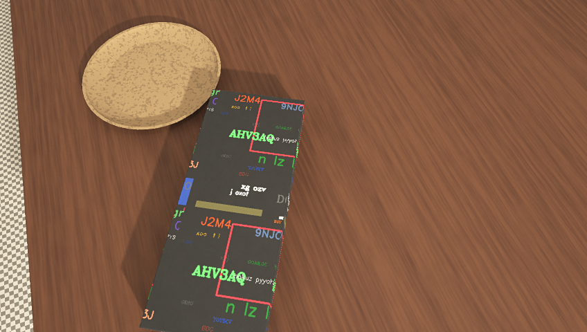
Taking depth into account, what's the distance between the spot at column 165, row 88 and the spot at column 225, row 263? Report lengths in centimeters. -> 20.1
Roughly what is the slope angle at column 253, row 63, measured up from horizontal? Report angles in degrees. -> 0
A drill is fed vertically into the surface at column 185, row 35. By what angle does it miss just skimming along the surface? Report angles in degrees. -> 65
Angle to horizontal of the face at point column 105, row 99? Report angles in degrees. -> 17
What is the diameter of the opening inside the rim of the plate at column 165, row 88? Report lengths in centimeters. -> 13.4
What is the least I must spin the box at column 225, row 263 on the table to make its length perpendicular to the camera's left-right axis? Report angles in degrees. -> 9
